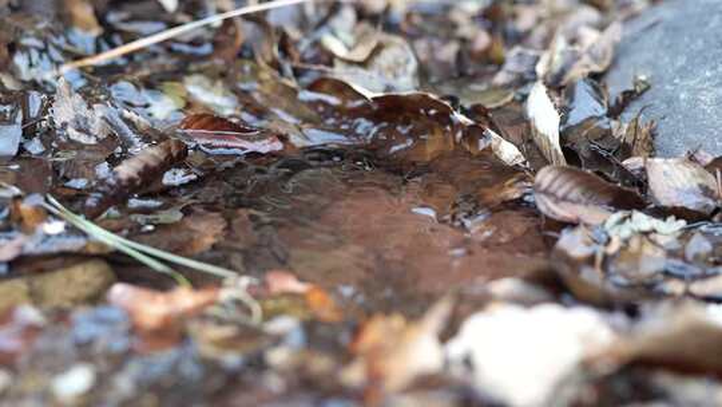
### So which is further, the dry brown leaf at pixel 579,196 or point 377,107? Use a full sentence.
Seen from the camera, of the dry brown leaf at pixel 579,196 and point 377,107 the further one is point 377,107.

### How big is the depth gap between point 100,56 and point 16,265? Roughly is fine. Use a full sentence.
With point 16,265 set to zero depth, point 100,56 sits at 19 centimeters.

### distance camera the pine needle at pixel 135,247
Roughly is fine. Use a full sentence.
From the viewpoint of this photo, the pine needle at pixel 135,247 is 49 centimeters away.

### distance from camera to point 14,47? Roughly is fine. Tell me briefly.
The z-distance from the camera to point 14,47 is 66 centimeters.

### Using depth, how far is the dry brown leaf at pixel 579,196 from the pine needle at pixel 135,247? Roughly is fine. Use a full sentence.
The segment joining the dry brown leaf at pixel 579,196 and the pine needle at pixel 135,247 has a length of 20 centimeters.

